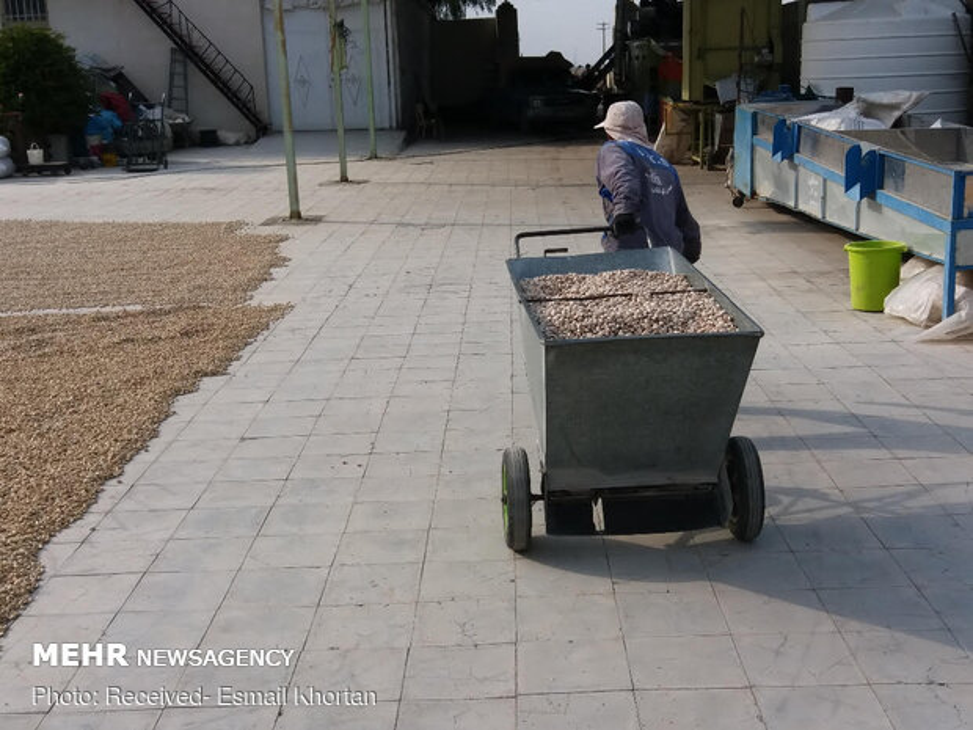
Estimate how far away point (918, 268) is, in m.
9.32
